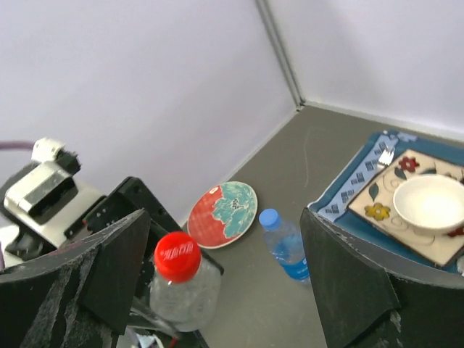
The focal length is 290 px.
To stop the red cap @ x=177, y=254 from being pushed sideways into the blue cap @ x=270, y=217, which side of the red cap @ x=177, y=254 should a stopper go on, right or left, as the camera sees it?
right
If the blue-capped bottle @ x=283, y=235 is to end up where the red cap @ x=177, y=254 is now, must it go right or left in the camera view?
left
Scanning the gripper right-to-left across the camera view, does it line up with the blue-capped bottle @ x=283, y=235 after or before crossing where it is now?
before
If this scene were split into depth-ordered layers for compositing, would the layer for the blue cap @ x=270, y=217 sit below the layer for the red cap @ x=177, y=254?
yes
Does the red cap @ x=177, y=254 fail to be farther from the lens than the blue cap @ x=270, y=217?
yes
